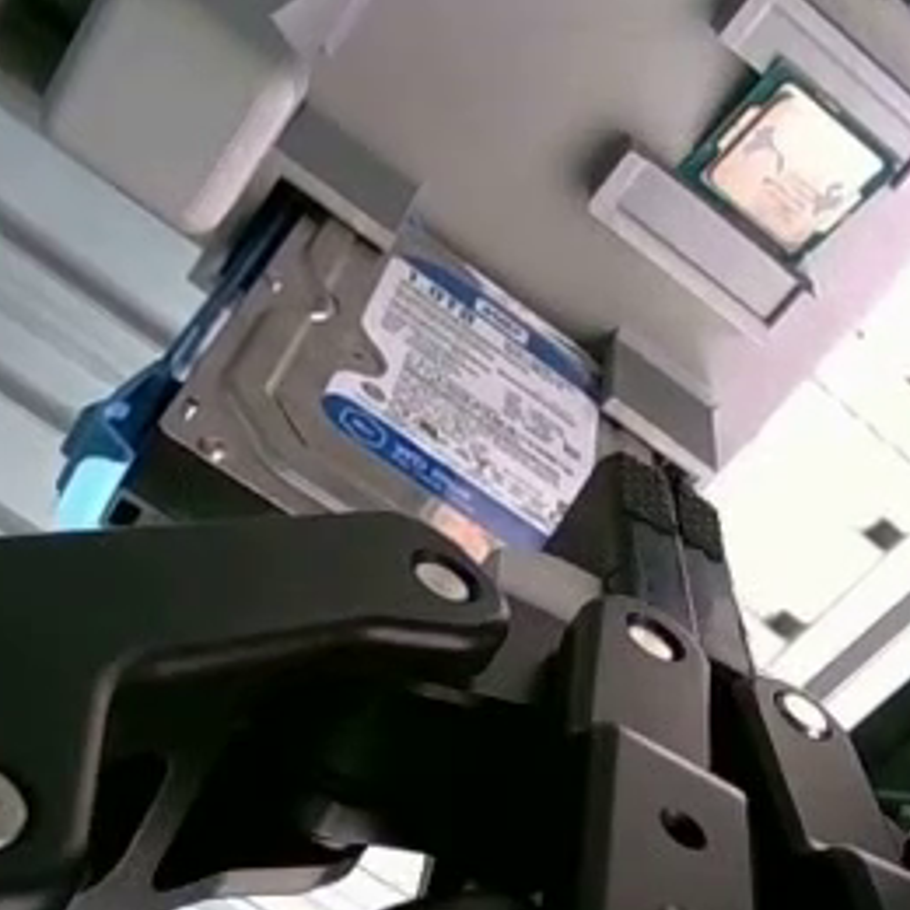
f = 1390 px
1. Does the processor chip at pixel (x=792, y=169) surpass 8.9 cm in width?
Nope.
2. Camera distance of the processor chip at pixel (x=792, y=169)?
32.1 cm.
